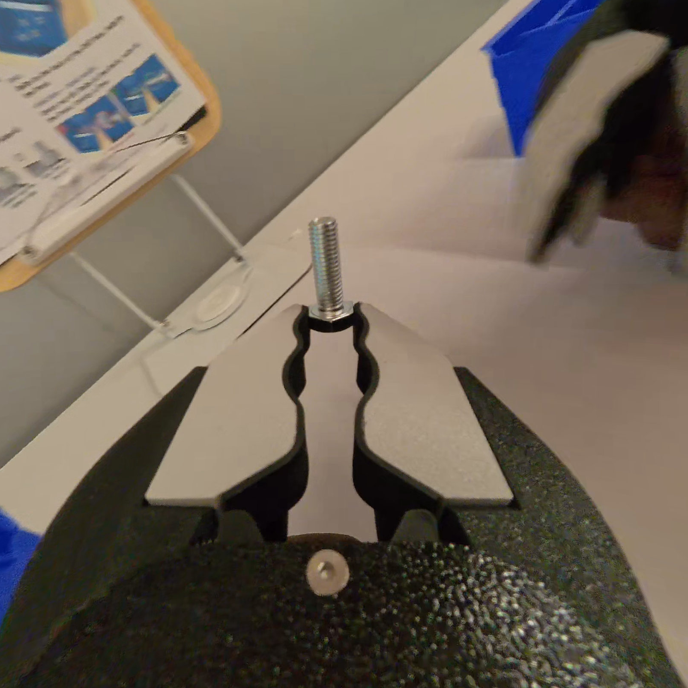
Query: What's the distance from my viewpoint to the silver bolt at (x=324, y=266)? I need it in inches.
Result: 4.4 inches
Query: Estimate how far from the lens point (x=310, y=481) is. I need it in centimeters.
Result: 20.9 centimeters
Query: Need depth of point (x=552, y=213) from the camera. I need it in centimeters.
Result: 10.8 centimeters
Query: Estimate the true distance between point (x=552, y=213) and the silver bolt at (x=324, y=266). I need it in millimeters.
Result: 72 millimeters
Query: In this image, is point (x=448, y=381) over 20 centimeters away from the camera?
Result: No
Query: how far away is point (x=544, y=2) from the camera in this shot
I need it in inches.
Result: 12.4 inches
